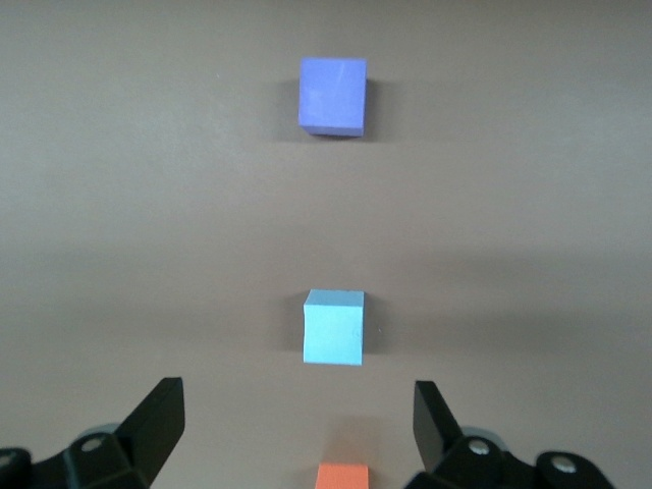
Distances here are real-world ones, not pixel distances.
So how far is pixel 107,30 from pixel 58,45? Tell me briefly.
Estimated: 6.0 centimeters.

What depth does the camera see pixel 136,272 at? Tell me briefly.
46.3 centimeters from the camera.

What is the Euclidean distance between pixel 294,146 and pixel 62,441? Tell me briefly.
Roughly 48.1 centimeters.

